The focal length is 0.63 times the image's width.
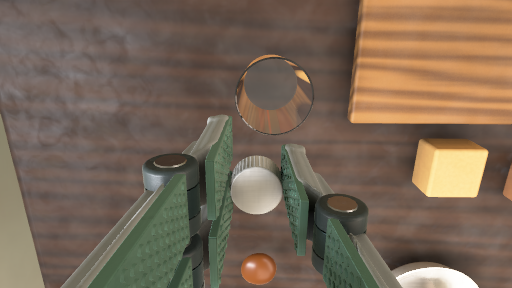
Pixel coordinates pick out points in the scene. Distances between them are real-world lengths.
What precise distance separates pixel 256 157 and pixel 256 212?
3.1 centimetres

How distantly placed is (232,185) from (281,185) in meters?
0.027

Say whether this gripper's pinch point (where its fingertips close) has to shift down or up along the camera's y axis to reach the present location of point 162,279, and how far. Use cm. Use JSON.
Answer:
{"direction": "down", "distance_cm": 1.8}

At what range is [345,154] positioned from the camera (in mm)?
475

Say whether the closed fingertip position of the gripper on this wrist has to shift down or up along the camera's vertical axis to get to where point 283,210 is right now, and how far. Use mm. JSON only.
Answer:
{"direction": "down", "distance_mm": 82}

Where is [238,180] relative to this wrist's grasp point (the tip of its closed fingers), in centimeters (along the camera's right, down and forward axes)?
(-1.0, 0.0, 0.6)

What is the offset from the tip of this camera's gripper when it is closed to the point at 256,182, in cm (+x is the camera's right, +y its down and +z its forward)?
(0.0, 0.1, 0.6)

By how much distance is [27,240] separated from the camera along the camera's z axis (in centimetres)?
103.4

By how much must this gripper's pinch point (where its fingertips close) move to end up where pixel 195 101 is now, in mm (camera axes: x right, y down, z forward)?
(-83, -78, 274)

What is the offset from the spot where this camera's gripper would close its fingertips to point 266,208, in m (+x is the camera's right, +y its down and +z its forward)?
(0.005, 0.017, 0.012)

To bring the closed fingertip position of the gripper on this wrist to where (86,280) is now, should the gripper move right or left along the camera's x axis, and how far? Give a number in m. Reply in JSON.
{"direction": "left", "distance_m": 0.034}

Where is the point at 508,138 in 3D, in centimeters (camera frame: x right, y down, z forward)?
(35.9, -0.8, 46.7)

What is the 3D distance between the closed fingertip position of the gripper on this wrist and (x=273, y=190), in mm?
14

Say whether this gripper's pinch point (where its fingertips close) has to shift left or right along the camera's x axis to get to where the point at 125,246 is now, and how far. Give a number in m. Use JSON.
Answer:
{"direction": "left", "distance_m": 0.030}

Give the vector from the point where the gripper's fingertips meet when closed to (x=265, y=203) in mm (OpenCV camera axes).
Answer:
(5, 14, 11)

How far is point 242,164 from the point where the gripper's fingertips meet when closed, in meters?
0.018

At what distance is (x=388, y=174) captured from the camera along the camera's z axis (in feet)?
1.594

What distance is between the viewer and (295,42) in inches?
16.68

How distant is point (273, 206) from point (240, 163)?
3.1 centimetres

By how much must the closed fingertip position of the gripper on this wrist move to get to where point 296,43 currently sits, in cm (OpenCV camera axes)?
(5.2, -15.0, 24.9)
